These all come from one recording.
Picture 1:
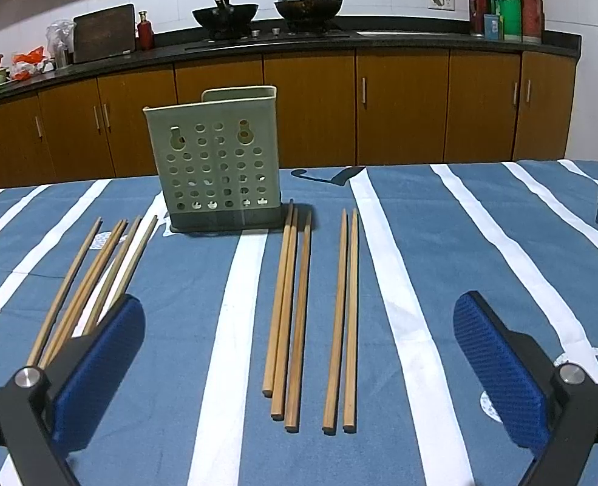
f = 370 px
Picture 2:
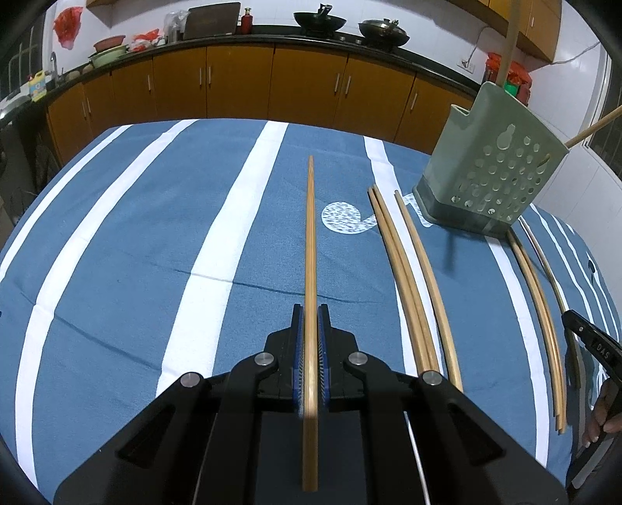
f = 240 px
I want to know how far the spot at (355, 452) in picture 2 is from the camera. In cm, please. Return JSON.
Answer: {"answer_cm": 8.2}
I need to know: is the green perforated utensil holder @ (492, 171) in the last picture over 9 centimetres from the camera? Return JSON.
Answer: {"answer": true}
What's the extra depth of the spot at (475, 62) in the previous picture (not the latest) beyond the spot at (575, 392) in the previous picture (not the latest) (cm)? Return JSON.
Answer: {"answer_cm": 124.5}
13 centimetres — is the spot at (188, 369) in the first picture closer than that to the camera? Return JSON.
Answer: {"answer": false}
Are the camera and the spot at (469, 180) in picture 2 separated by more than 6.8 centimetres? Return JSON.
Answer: {"answer": true}
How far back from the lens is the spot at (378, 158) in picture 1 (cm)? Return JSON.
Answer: {"answer_cm": 154.7}
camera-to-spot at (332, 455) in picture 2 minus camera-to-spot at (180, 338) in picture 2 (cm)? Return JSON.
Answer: {"answer_cm": -2.5}
